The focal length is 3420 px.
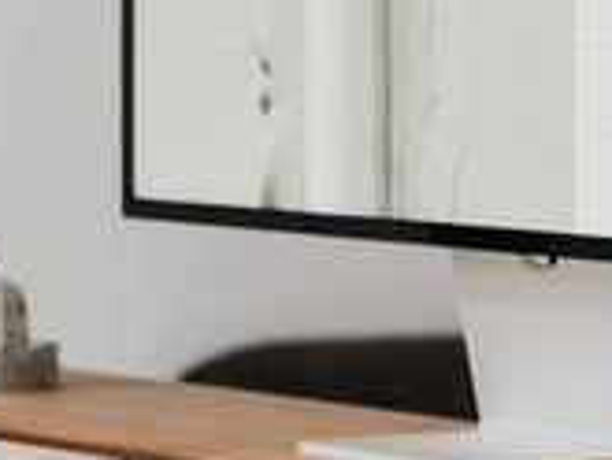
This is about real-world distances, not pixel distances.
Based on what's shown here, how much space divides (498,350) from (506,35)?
21cm

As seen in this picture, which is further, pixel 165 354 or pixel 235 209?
pixel 165 354

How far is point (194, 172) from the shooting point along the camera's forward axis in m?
2.34

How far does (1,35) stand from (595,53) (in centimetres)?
200

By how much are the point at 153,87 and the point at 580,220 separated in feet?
1.63

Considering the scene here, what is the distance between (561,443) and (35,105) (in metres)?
1.92

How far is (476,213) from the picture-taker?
206cm

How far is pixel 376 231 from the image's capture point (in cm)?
215

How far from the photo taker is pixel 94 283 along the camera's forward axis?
3960mm

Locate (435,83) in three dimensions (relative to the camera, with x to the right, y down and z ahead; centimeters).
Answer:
(8, -9, 209)

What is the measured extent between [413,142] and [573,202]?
175mm

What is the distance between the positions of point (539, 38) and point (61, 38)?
197 cm

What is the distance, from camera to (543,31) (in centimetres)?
199

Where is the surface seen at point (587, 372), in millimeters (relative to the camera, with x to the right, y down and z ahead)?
(170, 86, 2066)

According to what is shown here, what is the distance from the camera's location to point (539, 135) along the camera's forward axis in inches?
78.5

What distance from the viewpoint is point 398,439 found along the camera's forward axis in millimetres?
2122

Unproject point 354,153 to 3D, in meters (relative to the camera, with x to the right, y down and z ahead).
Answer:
(0.03, -0.05, 2.17)

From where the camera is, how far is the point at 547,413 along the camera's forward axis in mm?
2090

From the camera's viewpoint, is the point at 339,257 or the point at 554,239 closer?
the point at 554,239

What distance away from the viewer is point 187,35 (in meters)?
2.34
